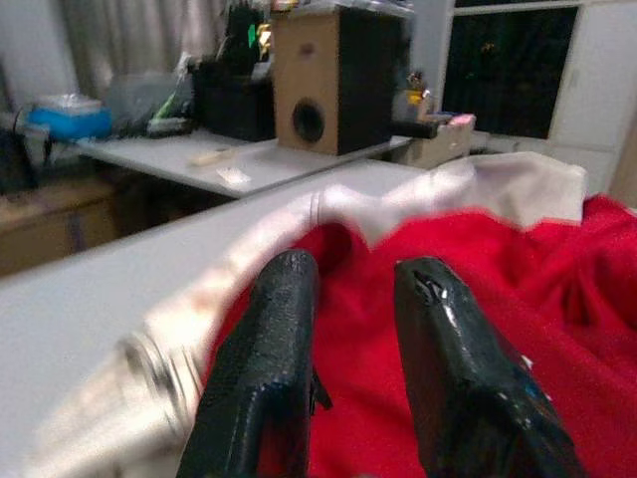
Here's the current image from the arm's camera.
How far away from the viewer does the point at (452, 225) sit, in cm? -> 32.2
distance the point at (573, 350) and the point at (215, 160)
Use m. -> 0.879
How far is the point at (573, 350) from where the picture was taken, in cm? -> 17.7
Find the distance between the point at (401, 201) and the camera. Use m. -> 0.352
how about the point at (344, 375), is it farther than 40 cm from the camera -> no
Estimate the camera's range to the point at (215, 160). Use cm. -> 94.4
